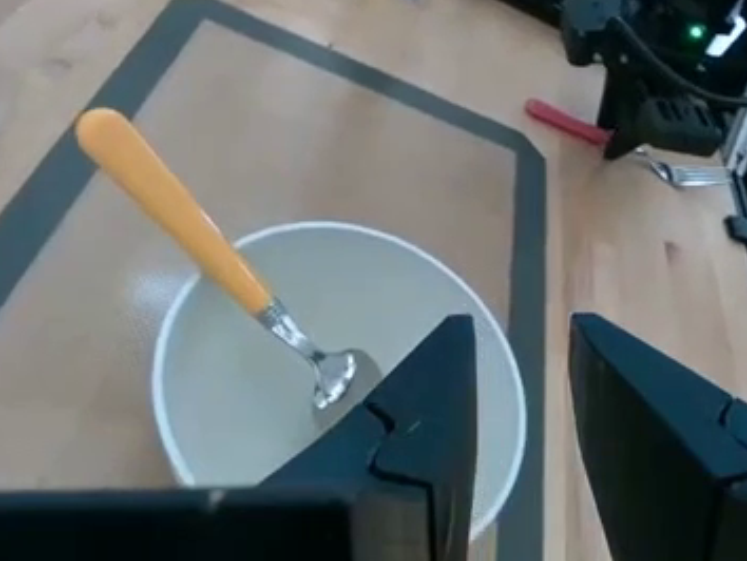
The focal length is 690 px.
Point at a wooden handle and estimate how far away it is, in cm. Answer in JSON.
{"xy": [108, 138], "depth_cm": 23.5}
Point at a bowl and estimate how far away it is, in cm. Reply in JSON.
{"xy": [368, 287], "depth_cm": 32.4}
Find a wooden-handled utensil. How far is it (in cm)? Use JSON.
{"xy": [349, 376], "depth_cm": 30.3}
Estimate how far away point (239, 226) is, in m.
0.377
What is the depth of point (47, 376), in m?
0.286
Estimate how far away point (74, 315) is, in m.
0.307
